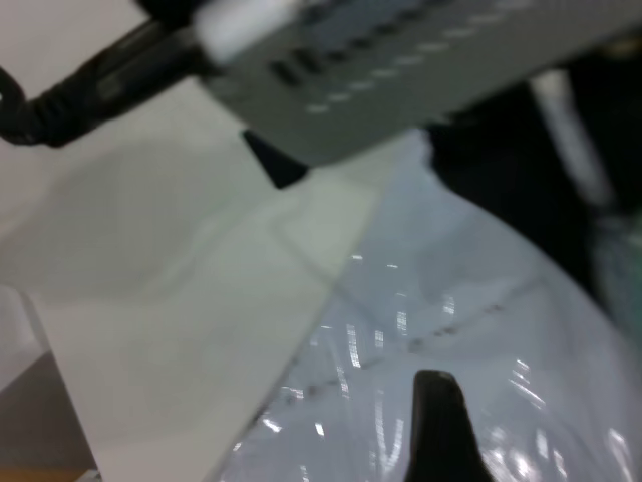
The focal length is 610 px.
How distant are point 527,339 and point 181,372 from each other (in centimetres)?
19.9

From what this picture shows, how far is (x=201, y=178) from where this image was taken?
410mm

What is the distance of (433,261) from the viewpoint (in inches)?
12.69

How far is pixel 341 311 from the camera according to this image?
1.100 ft

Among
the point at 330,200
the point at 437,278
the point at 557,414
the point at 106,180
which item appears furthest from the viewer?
the point at 106,180

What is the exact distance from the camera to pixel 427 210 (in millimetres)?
333

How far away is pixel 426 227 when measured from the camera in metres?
0.330

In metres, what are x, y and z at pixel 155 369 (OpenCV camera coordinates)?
(-0.098, 0.075, 0.375)

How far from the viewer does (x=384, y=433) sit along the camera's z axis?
30.4 centimetres

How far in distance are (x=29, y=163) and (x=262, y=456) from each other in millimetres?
313

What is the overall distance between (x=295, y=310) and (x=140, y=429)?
0.389 ft

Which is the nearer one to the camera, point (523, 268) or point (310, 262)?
point (523, 268)

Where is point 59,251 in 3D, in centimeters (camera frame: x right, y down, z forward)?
(-18.5, 0.4, 44.4)

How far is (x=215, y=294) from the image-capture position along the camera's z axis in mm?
375

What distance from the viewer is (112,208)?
43.5cm

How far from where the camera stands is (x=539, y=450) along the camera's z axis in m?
0.274

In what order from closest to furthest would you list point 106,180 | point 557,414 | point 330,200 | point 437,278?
point 557,414 → point 437,278 → point 330,200 → point 106,180

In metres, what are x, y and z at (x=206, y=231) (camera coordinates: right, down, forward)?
(-0.071, -0.010, 0.394)

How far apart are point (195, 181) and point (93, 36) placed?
0.188 m

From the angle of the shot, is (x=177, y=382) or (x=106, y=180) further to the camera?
(x=106, y=180)

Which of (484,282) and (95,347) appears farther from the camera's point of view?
(95,347)

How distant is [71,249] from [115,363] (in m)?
0.099

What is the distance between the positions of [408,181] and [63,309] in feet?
0.829
